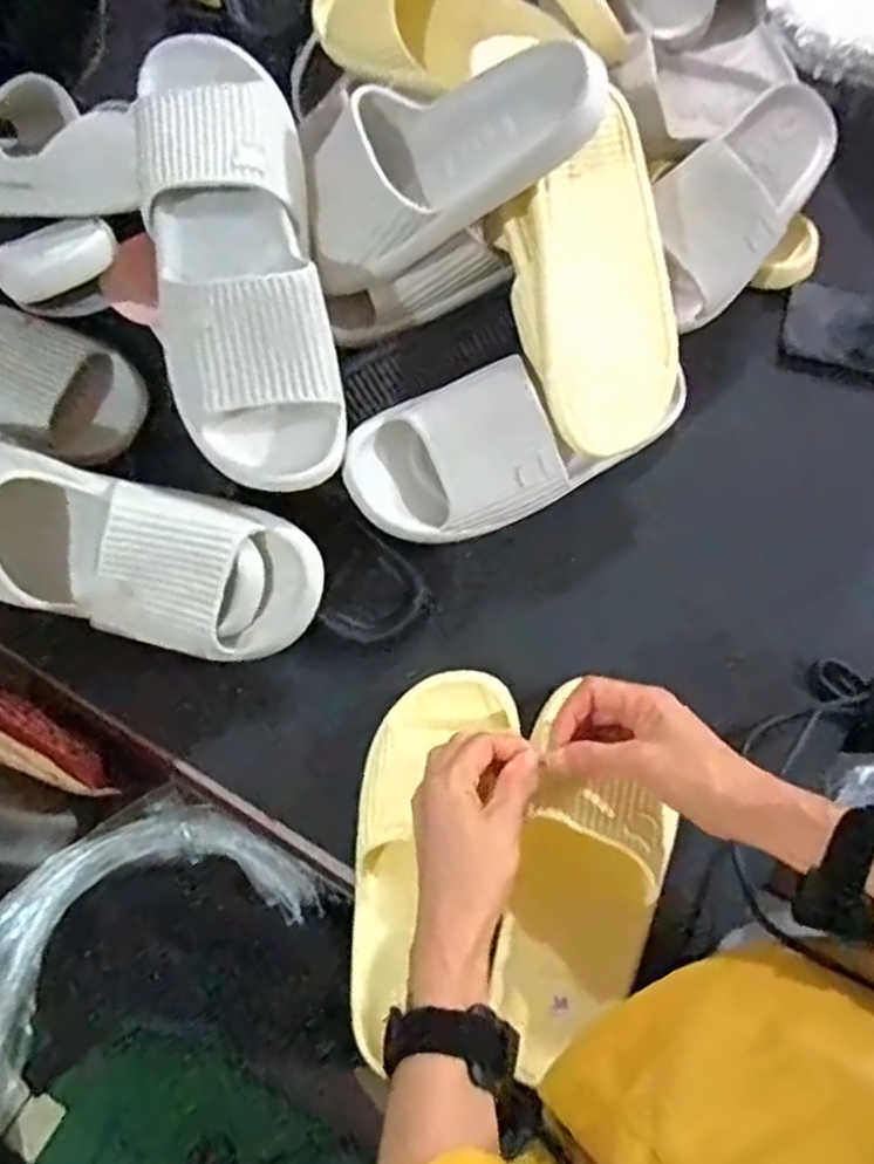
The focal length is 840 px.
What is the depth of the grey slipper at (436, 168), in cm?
56.8
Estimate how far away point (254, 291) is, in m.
0.535
